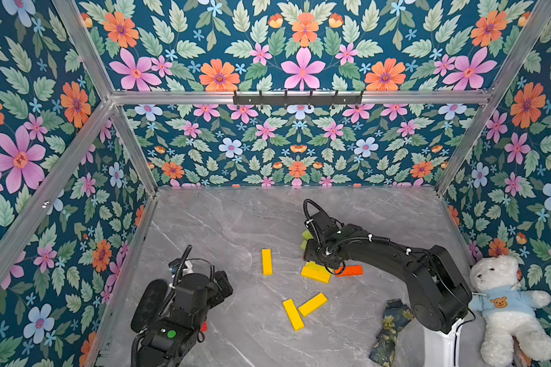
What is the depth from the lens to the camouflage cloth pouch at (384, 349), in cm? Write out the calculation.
Physical size: about 7.8 cm
Opposite edges: (378, 363), (389, 335)
Apparent size = sqrt((389 - 378)^2 + (363 - 335)^2) = 30 px
Focal length: about 300 px
Depth = focal length * physical size / apparent size = 300 * 7.8 / 30 = 78.0 cm
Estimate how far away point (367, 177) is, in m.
1.235
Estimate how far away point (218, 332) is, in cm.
87.0
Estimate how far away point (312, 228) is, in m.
0.777
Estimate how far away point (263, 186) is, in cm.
125.8
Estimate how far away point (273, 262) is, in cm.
100.7
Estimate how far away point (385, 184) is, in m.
1.257
